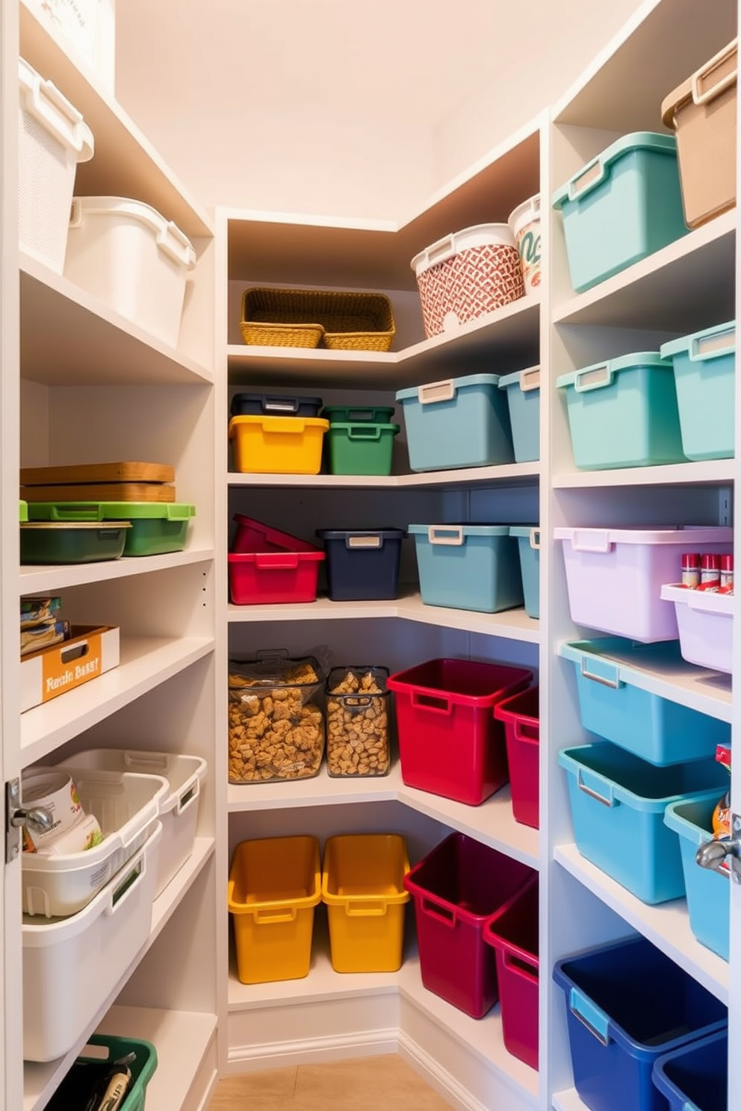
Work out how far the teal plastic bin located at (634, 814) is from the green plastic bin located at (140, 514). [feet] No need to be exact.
Around 3 ft
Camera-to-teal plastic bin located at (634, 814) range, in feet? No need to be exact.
Around 4 ft
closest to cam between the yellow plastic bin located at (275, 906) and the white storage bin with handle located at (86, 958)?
The white storage bin with handle
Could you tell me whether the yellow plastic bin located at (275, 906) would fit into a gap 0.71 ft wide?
Yes
